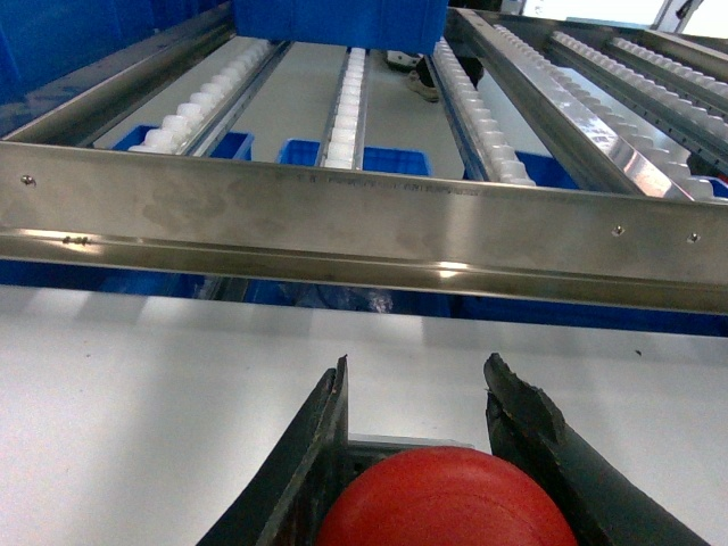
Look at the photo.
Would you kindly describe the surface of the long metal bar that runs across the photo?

It is a shiny, silvery metal surface with some smudges and scuffs.

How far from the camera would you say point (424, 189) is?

29.6 cm.

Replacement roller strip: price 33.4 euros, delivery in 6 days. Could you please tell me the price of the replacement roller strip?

33.4 euros

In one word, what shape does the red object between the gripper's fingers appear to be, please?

Round

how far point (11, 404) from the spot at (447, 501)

41.7 cm.

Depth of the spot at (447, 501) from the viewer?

6.1 cm.

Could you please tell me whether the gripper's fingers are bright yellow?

No, they're black.

